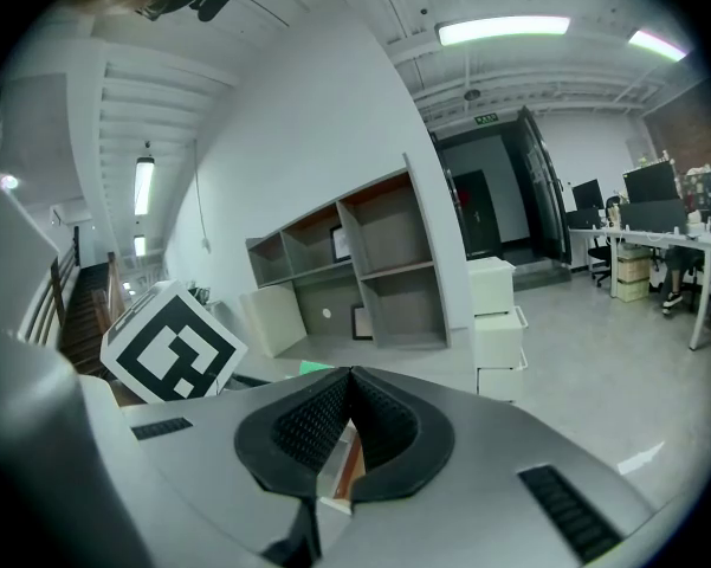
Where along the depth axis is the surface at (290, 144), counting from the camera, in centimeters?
72.5 centimeters
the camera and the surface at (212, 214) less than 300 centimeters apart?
yep
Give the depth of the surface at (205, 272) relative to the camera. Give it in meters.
1.564 meters
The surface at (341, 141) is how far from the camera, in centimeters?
61.6 centimeters
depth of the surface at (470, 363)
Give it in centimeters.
41.1 centimeters
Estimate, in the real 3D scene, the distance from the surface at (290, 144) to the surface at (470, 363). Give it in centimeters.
114.9 centimeters
